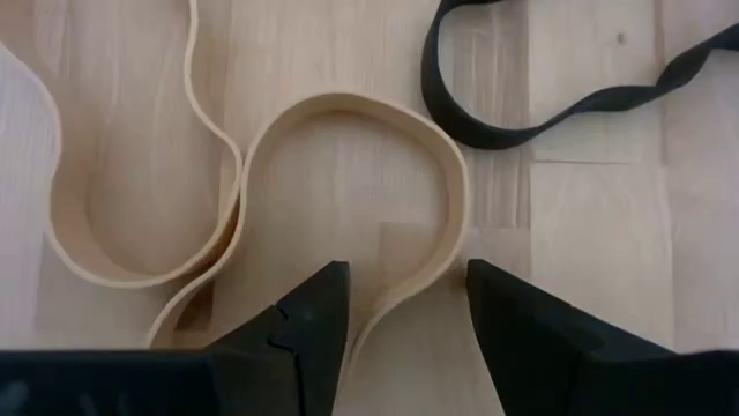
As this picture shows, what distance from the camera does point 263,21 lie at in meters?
0.11

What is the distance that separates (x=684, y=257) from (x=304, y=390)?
12.3 cm

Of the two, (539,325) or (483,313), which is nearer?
(539,325)

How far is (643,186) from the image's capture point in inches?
4.60

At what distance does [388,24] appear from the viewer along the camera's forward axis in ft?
0.37

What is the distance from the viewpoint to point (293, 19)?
0.366 ft

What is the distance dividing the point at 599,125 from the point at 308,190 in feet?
0.30

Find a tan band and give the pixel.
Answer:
[407, 292]

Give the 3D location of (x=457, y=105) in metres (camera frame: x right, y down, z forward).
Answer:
(0.025, -0.030, 0.107)

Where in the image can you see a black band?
(498,139)

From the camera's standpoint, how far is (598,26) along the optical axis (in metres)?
0.12

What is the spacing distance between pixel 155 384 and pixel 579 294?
114mm

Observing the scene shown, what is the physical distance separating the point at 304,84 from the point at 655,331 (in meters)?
0.13

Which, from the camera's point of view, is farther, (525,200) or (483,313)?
(525,200)

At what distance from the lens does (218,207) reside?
0.348 ft

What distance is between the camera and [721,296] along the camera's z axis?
0.381 ft

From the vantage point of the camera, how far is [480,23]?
4.57 inches

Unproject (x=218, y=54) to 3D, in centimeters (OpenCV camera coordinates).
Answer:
(-4.5, -4.5, 10.9)

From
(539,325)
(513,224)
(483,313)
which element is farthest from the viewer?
(513,224)
